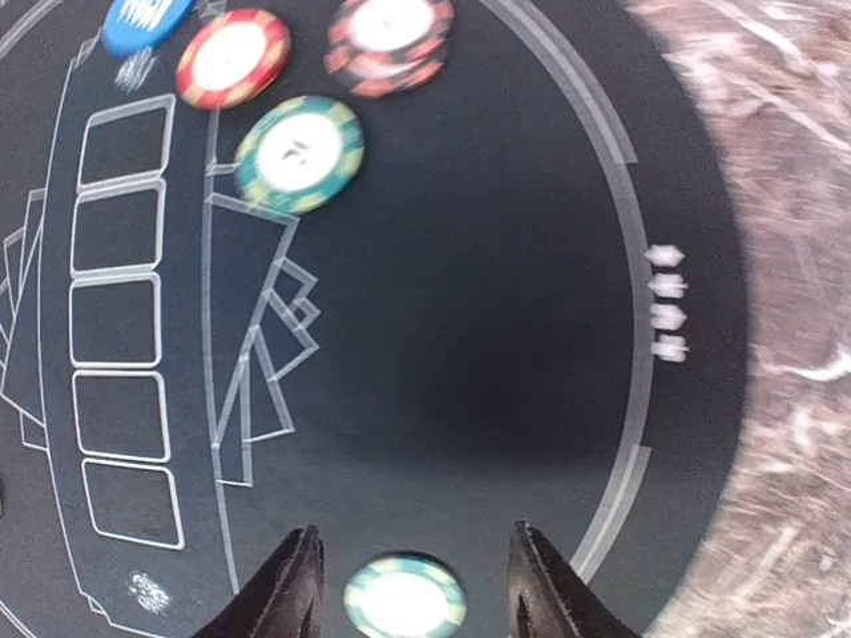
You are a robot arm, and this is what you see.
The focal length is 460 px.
Q: Check the wrist cam and decide if the hand goes up or down to aim at the green poker chip at (299,153).
A: Up.
Q: Tell me the sideways offset of the green poker chip at (299,153) relative to the end effector.
A: 3.8 centimetres left.
Q: Teleop check — nudging the hand 18 centimetres forward, would it still be short of the green poker chip at (299,153)? Reply YES or NO.
A: NO.
